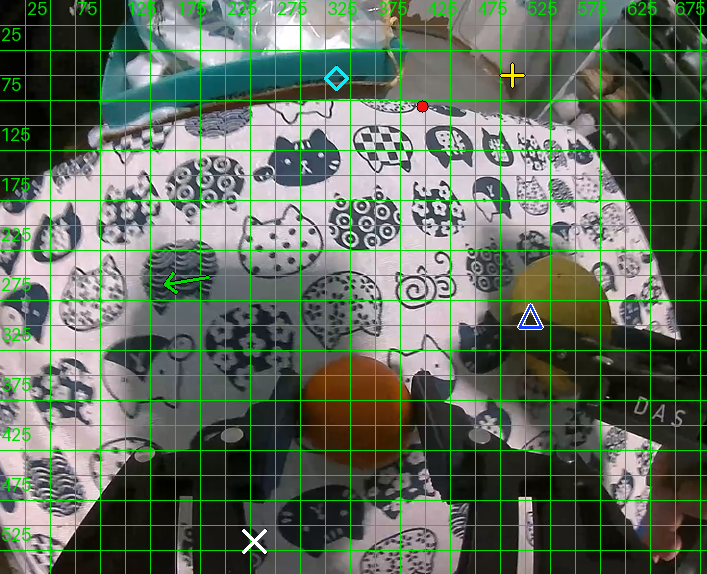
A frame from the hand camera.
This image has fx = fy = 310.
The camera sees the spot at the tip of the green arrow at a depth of 125 mm.
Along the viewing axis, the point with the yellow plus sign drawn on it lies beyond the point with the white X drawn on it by 984 mm.
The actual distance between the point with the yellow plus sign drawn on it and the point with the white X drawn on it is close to 1739 mm.
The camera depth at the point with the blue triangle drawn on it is 131 mm.
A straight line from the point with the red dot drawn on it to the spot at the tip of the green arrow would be 199 mm long.
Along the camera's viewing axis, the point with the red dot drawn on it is 187 mm out.
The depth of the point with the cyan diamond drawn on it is 283 mm.
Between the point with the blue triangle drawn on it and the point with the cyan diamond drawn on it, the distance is 310 mm.
